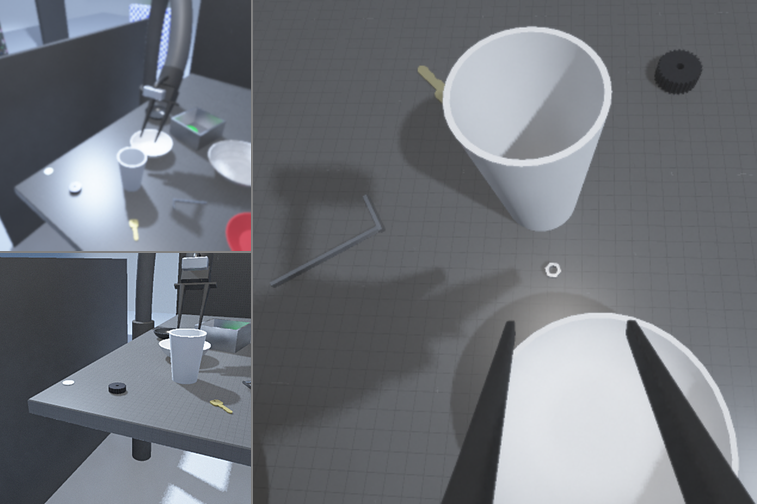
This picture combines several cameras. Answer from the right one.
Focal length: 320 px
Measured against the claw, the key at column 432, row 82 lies left.
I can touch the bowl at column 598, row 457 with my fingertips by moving 2.1 cm right, 10.4 cm down and 1.7 cm forward.
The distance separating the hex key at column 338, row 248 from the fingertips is 19.3 cm.
